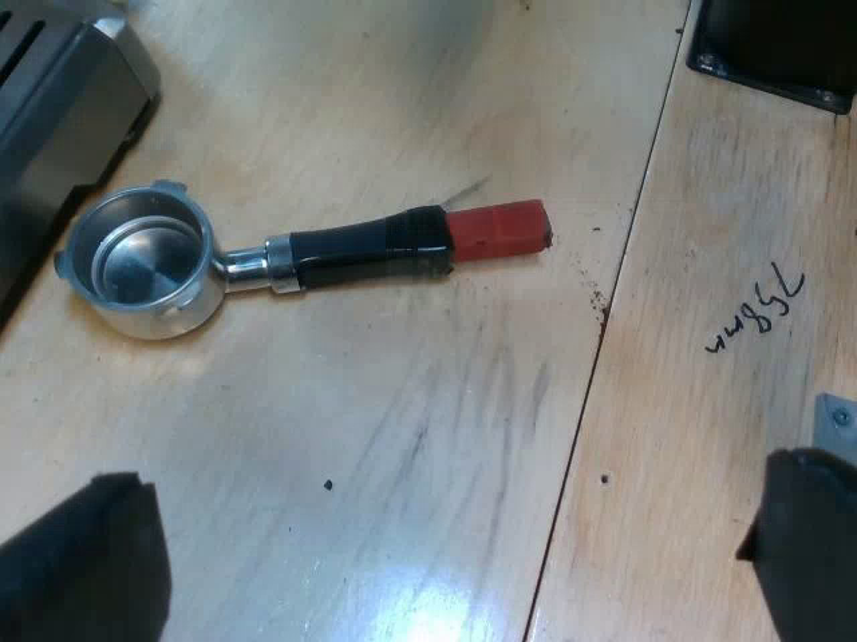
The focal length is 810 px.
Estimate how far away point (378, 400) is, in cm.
35.4
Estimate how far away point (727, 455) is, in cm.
35.5
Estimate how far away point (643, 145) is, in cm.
43.2
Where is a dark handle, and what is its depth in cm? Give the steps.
Pixel: (409, 244)
Edges: (294, 261), (450, 239)
Size in the image = √((450 − 294)² + (261 − 239)²) = 158 px
Physical size ≈ 7.0 cm
Distance from the camera = focal length × physical size / size in the image = 810 × 7.0 / 158 = 35.9 cm
